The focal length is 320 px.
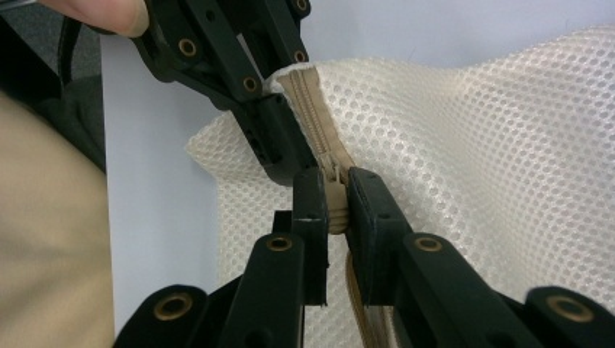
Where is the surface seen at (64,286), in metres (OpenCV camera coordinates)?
(-0.141, 0.066, 0.183)

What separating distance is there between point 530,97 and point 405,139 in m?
0.08

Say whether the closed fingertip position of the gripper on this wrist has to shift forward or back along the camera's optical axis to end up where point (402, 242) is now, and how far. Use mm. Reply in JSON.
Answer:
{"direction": "back", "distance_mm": 44}

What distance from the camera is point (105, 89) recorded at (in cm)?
17.2

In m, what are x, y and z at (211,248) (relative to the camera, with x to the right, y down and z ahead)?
(-0.045, 0.035, 0.147)

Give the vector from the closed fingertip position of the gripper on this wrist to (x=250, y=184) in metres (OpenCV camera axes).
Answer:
(-0.036, -0.001, 0.041)

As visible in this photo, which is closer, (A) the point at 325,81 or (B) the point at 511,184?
(A) the point at 325,81

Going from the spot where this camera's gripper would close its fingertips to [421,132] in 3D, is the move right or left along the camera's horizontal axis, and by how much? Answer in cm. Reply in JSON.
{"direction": "right", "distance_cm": 3.6}

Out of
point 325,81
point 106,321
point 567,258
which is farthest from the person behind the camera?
point 106,321

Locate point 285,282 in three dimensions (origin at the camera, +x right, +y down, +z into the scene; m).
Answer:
(-0.004, 0.020, 0.057)

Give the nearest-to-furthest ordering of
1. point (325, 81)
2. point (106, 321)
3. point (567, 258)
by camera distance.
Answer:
point (325, 81)
point (567, 258)
point (106, 321)

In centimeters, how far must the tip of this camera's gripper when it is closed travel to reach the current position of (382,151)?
2.3

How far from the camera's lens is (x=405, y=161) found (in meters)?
0.11

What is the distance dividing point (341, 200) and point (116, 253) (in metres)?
0.12

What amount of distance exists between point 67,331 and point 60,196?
0.08m

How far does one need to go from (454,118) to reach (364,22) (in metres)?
0.07

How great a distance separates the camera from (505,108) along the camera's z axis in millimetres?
149

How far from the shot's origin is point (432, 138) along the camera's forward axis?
0.417ft

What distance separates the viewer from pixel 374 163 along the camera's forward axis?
0.10 metres

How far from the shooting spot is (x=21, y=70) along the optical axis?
31.2cm

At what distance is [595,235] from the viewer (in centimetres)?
13.4

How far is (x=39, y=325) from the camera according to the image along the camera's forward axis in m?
0.17

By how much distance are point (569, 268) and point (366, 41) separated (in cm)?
14.4

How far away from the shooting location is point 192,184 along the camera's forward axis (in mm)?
155

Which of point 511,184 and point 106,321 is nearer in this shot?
point 511,184

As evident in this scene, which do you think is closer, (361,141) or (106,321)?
(361,141)
